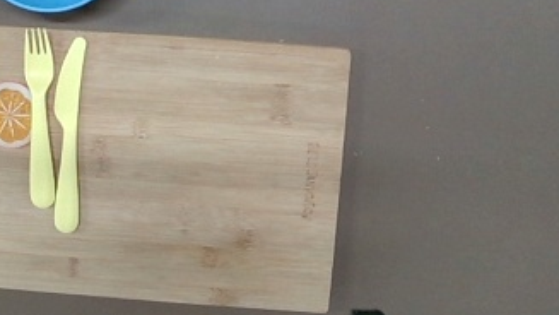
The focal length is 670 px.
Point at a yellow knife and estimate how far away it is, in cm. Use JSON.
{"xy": [67, 93], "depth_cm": 57.6}
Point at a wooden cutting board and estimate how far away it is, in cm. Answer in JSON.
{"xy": [212, 142], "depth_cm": 58.0}
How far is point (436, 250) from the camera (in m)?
0.594
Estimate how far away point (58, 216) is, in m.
0.586
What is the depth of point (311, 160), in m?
0.579
